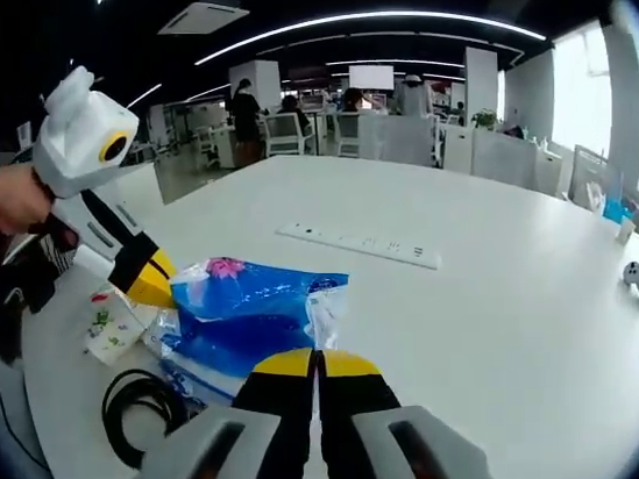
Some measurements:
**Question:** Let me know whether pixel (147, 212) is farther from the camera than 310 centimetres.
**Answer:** No

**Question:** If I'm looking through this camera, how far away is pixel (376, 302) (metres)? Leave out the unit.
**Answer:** 0.29

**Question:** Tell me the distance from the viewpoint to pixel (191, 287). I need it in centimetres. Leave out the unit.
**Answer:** 17

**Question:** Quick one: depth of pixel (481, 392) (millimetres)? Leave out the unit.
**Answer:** 168

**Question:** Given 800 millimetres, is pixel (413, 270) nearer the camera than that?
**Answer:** Yes

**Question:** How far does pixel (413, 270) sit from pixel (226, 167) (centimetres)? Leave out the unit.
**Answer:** 425

